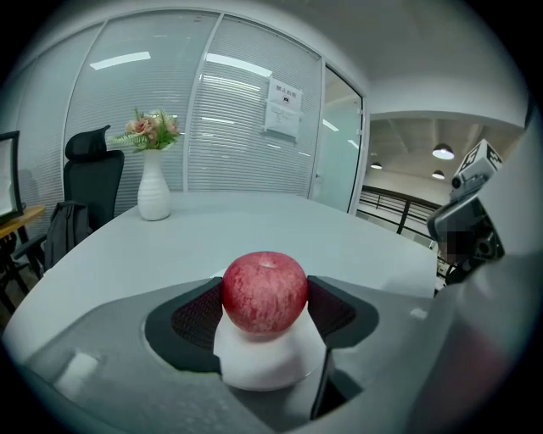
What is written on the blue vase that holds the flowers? The vase is white, with no visible writing.
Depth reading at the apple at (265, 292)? 7.0 cm.
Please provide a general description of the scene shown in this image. A gripper with dark fingers holds a round red fruit above a white object at a pale table. A white vase of flowers stands farther back on the table, with a black office chair to the left. Behind them are glass partitions with blinds, and a railing and hanging lamps are visible to the right.
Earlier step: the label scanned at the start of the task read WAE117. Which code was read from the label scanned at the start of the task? The code was WAE117.
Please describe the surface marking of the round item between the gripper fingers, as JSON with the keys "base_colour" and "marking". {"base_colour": "red", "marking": "pale speckles and streaks"}
